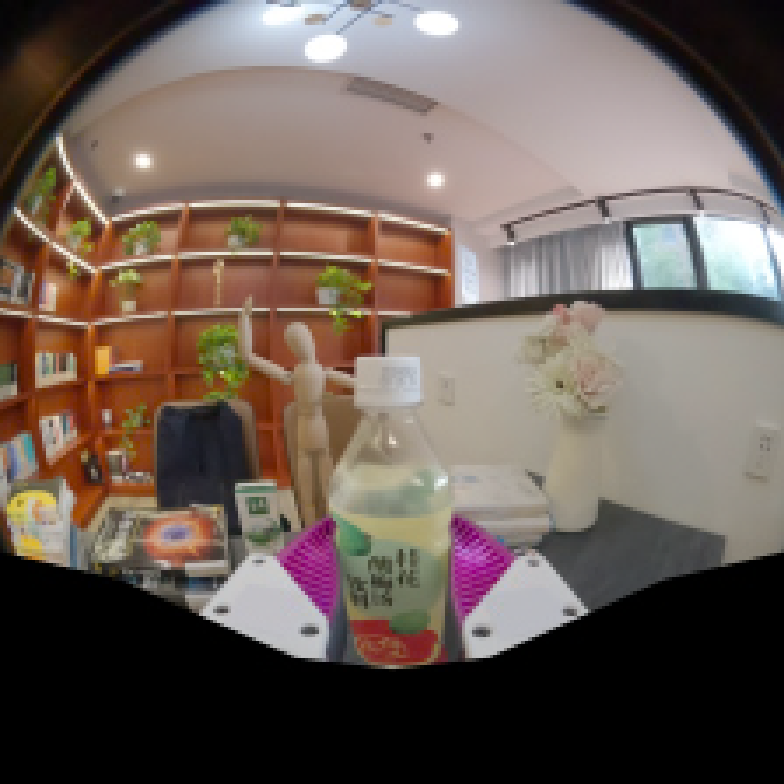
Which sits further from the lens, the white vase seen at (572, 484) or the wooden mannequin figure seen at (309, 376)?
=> the white vase
